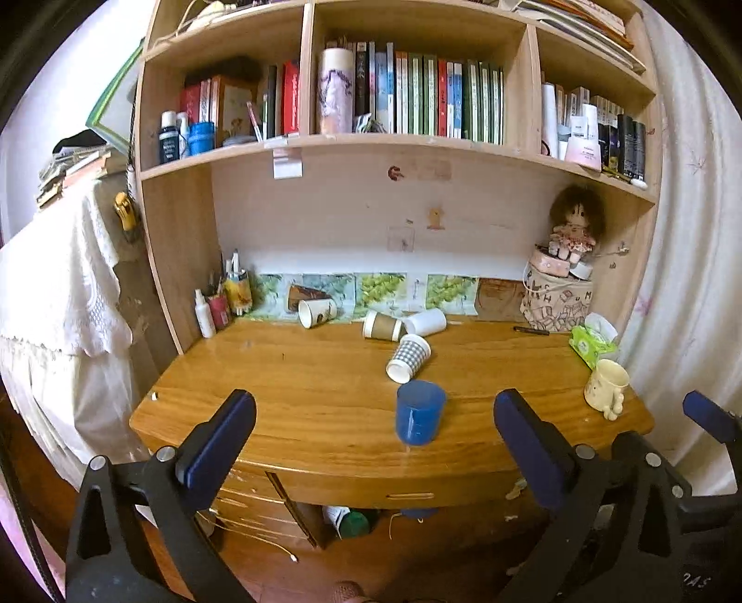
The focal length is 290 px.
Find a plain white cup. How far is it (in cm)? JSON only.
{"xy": [431, 321], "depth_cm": 68.7}
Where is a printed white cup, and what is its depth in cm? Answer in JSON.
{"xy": [413, 352], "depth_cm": 55.5}
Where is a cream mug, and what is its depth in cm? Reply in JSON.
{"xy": [598, 398], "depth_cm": 42.6}
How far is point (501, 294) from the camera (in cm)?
81.8
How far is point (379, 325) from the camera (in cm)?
66.2
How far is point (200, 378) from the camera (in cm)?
54.3
